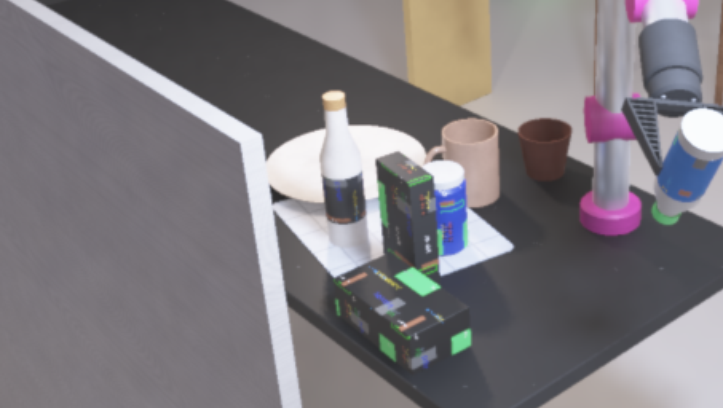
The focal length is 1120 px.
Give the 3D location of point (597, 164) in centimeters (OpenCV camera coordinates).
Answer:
(33.8, -5.6, 158.1)

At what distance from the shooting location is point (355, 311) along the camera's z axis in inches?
57.05

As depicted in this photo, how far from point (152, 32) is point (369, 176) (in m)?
0.870

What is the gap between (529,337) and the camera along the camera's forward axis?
1.422 m

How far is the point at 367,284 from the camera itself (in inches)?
56.98

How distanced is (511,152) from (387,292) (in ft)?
1.709

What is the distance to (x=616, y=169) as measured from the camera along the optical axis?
5.148 feet

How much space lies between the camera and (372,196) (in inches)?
68.22

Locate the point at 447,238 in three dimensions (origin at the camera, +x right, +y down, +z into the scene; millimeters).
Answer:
(122, 49, 1575)

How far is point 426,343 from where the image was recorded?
1.366 metres

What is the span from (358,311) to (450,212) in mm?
214

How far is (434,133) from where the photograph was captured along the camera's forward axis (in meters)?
1.941

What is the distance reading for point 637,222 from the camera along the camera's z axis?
1612mm

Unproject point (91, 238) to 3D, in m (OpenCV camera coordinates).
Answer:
(-0.321, 0.041, 1.359)

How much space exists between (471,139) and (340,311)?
0.404 metres

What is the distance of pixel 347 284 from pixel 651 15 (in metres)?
0.515

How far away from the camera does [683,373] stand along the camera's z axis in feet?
7.843

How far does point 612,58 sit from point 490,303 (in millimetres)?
369
